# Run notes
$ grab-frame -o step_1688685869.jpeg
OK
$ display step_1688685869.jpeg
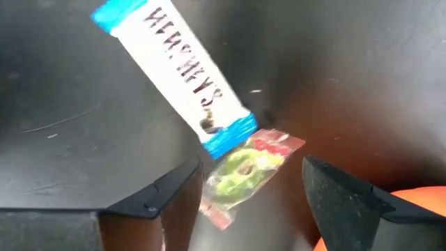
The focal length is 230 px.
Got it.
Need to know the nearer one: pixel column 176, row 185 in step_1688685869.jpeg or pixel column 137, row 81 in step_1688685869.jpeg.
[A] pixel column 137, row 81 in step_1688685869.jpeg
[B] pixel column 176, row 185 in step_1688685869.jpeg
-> B
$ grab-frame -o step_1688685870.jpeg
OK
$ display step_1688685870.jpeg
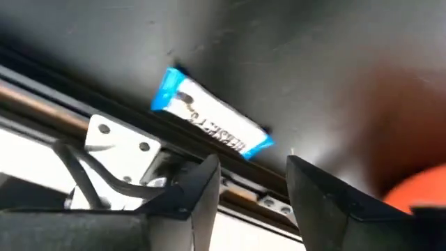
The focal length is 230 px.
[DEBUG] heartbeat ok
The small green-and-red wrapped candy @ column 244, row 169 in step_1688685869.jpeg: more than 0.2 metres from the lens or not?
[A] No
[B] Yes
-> A
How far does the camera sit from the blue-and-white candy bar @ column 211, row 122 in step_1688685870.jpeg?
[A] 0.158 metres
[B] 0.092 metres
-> A
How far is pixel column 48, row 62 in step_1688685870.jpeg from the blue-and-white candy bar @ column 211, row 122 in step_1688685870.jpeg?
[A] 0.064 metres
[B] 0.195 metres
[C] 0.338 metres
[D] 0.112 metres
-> D
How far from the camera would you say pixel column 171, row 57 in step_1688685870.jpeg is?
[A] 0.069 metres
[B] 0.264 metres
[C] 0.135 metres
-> C
